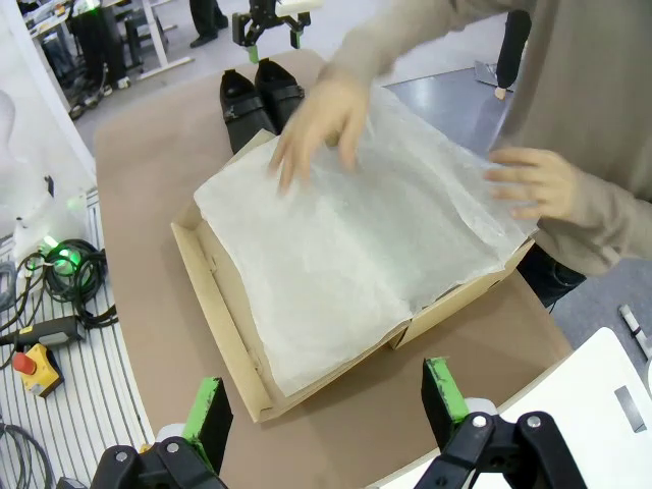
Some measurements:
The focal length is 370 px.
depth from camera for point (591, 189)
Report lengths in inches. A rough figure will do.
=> 14 in
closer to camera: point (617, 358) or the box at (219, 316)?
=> point (617, 358)
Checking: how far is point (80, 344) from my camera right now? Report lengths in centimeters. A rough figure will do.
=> 62 cm
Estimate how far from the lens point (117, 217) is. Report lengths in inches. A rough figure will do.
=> 24 in
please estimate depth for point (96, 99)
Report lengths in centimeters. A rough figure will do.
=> 235 cm
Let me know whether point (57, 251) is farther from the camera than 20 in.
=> yes
